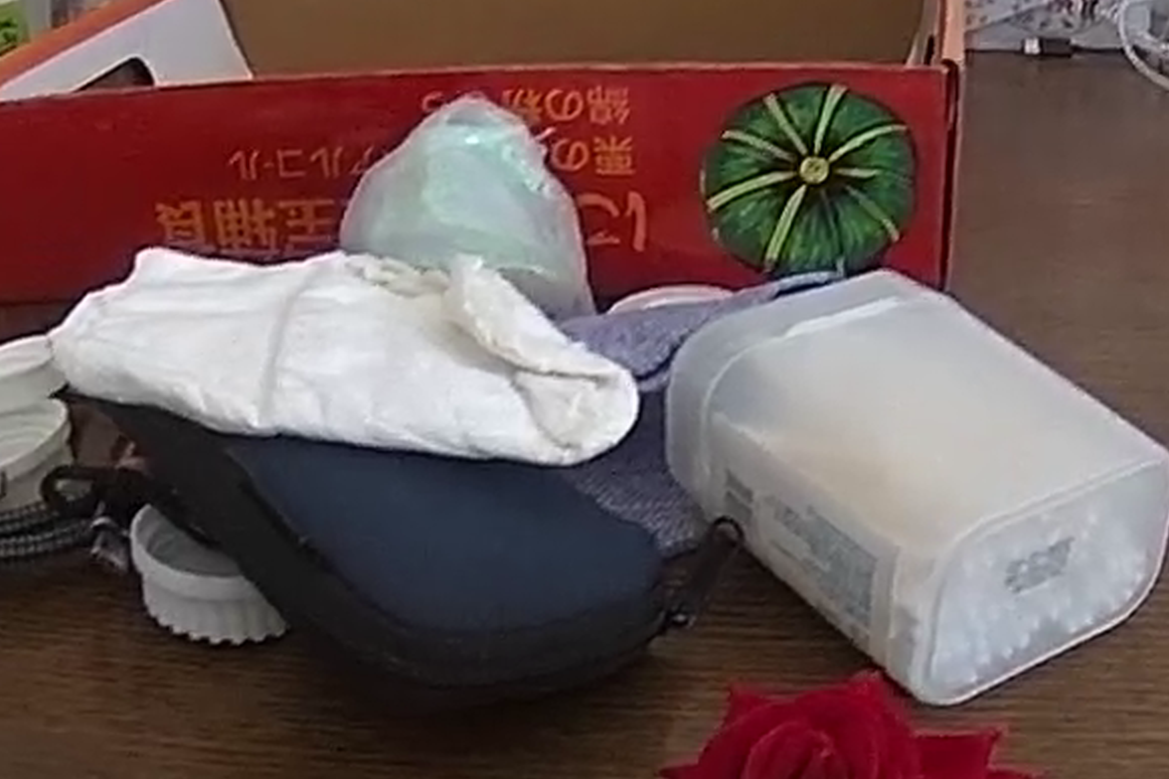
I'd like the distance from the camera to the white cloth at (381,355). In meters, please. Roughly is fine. Its depth is about 0.28 m.
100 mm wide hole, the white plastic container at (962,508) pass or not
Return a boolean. true
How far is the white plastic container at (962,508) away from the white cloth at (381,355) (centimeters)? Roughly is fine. ~11 cm
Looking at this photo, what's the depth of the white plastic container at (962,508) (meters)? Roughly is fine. It's about 0.25 m away.
